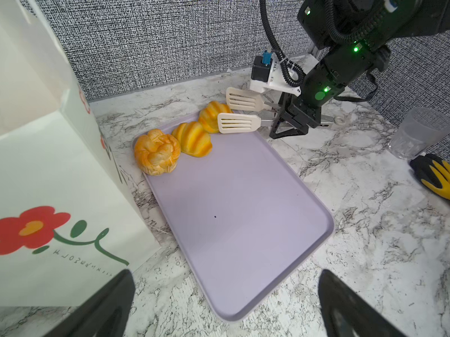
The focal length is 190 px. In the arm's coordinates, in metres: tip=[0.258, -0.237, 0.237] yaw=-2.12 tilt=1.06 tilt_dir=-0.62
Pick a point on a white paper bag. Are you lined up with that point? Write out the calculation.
White paper bag: at (19, 175)
Going straight down, the gripper lands at: (204, 295)
Error right in the picture ≈ -0.104 m
Error up in the picture ≈ 0.040 m
Picture right, in the arm's axes = (cos(yaw), sin(yaw)) = (cos(-2.12), sin(-2.12)) = (-0.522, -0.853)
Picture up, in the arm's axes = (-sin(yaw), cos(yaw)) = (0.853, -0.522)
Move = error right × picture right + error up × picture up = -0.104 × (-0.522, -0.853) + 0.040 × (0.853, -0.522) = (0.088, 0.068) m
Goal = tip + move = (0.258, -0.237) + (0.088, 0.068) = (0.346, -0.169) m
Distance to move = √(0.088² + 0.068²) = 0.111 m
Lined up (within 0.02 m)? 0.111 ≥ 0.02, so no
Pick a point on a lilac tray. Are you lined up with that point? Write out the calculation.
Lilac tray: at (238, 219)
Going straight down, the gripper lands at: (204, 295)
Error right in the picture ≈ 0.056 m
Error up in the picture ≈ 0.112 m
Picture right, in the arm's axes = (cos(yaw), sin(yaw)) = (cos(-2.12), sin(-2.12)) = (-0.522, -0.853)
Picture up, in the arm's axes = (-sin(yaw), cos(yaw)) = (0.853, -0.522)
Move = error right × picture right + error up × picture up = 0.056 × (-0.522, -0.853) + 0.112 × (0.853, -0.522) = (0.066, -0.106) m
Goal = tip + move = (0.258, -0.237) + (0.066, -0.106) = (0.324, -0.343) m
Distance to move = √(0.066² + (-0.106)²) = 0.125 m
Lined up (within 0.02 m)? 0.125 ≥ 0.02, so no
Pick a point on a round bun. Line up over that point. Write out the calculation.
Round bun: at (156, 152)
Going straight down, the gripper lands at: (204, 295)
Error right in the picture ≈ -0.100 m
Error up in the picture ≈ 0.210 m
Picture right, in the arm's axes = (cos(yaw), sin(yaw)) = (cos(-2.12), sin(-2.12)) = (-0.522, -0.853)
Picture up, in the arm's axes = (-sin(yaw), cos(yaw)) = (0.853, -0.522)
Move = error right × picture right + error up × picture up = -0.100 × (-0.522, -0.853) + 0.210 × (0.853, -0.522) = (0.231, -0.024) m
Goal = tip + move = (0.258, -0.237) + (0.231, -0.024) = (0.489, -0.261) m
Distance to move = √(0.231² + (-0.024)²) = 0.232 m
Already lined up (within 0.02 m)? 0.232 ≥ 0.02, so no
